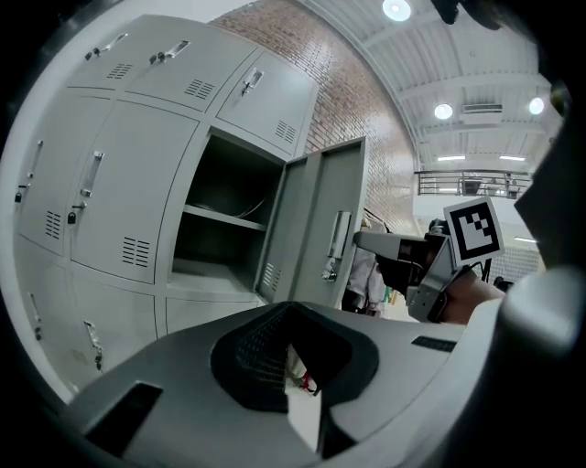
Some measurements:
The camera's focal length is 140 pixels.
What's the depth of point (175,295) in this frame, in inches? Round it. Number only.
10

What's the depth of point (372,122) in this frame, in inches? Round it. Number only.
63

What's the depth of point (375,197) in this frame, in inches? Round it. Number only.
66

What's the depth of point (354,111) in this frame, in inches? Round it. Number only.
52

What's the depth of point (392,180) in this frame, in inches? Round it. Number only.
82

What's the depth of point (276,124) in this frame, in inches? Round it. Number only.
15

